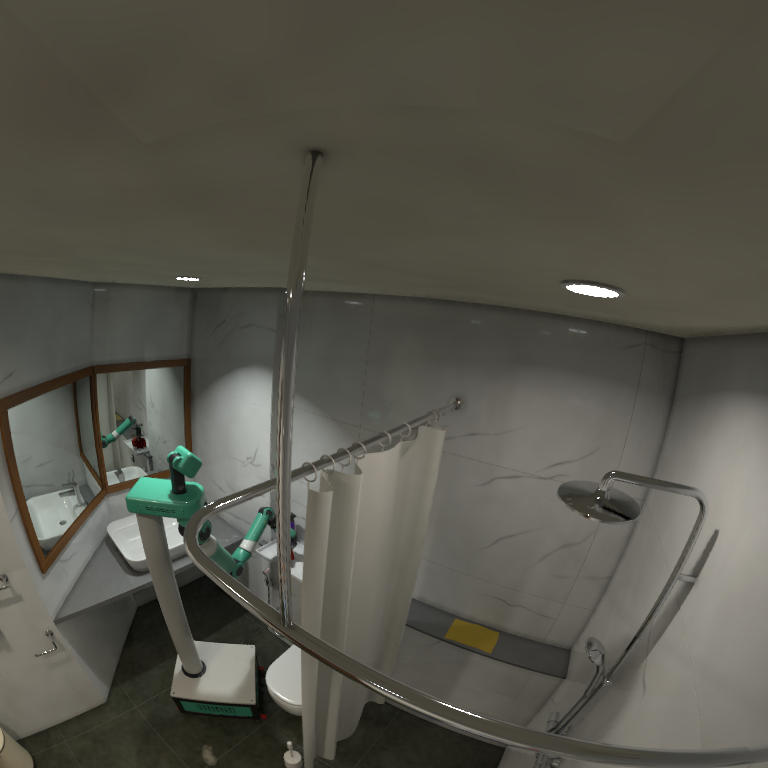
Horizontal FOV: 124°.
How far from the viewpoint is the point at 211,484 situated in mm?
2299

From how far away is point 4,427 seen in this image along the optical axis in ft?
2.73

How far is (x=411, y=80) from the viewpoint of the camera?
126 millimetres

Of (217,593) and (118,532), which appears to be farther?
(217,593)

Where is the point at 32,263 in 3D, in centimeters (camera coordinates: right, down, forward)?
(-106.9, -36.7, 65.4)

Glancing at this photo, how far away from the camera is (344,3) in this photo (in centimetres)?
7.5

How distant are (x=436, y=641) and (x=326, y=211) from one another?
1.85 meters

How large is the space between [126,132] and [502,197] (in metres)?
0.30

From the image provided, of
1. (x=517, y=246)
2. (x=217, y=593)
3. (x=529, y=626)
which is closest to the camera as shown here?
(x=517, y=246)

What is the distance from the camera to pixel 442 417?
1.53 m

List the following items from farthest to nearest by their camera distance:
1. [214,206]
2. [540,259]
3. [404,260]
[404,260] → [540,259] → [214,206]

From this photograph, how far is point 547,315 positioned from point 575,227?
107.3 centimetres

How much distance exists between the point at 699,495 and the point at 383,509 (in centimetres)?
85.4

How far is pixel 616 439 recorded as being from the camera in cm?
116.3

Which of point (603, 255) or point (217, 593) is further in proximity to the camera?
point (217, 593)

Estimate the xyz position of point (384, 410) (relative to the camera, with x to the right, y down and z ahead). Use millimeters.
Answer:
(2, 125, 1674)

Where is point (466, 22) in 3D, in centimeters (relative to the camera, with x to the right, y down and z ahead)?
(3.1, -13.5, 8.1)

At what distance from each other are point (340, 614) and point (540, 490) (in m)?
0.93

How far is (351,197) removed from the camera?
1.047 ft

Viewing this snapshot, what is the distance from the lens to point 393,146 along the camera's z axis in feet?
0.66

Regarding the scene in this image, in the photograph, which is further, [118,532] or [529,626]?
[118,532]

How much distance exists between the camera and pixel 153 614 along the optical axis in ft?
6.44

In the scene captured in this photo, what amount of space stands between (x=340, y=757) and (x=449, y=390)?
219.2 centimetres
